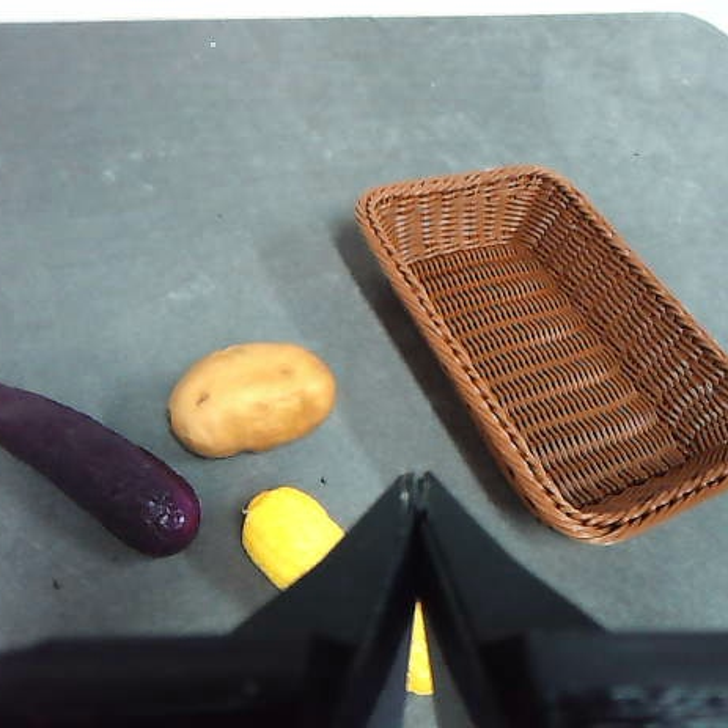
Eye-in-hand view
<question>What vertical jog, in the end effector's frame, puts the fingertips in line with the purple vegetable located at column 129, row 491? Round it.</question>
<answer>The up/down offset of the purple vegetable located at column 129, row 491 from the tool axis, in gripper coordinates, is 12 centimetres down.</answer>
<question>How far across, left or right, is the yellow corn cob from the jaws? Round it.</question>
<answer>About 6 centimetres to the left.</answer>
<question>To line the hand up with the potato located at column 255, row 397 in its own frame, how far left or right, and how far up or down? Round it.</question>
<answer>The sideways and vertical offset from the gripper's axis to the potato located at column 255, row 397 is 9 centimetres to the left and 9 centimetres down.</answer>
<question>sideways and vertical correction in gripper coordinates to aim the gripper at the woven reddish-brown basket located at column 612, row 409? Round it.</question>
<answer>Move the gripper 14 centimetres to the right and 15 centimetres down.</answer>
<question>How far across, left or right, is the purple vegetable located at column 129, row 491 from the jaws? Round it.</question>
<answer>About 14 centimetres to the left.</answer>
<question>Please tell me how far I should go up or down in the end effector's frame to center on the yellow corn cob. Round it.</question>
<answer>Move 14 centimetres down.</answer>
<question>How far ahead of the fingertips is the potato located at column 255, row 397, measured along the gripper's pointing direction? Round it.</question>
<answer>Approx. 25 centimetres.</answer>
